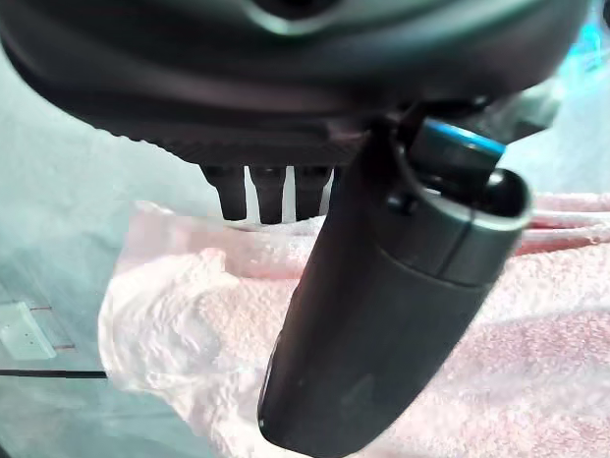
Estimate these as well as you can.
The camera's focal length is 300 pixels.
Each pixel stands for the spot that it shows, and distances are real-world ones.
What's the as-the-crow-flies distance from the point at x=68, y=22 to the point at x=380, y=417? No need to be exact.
Roughly 10 cm in a straight line.

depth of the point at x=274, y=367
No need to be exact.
About 9 cm.

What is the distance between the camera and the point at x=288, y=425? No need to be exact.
Roughly 8 cm.

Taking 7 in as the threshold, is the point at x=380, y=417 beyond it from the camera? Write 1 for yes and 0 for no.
0

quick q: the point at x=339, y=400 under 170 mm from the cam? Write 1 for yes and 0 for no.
1

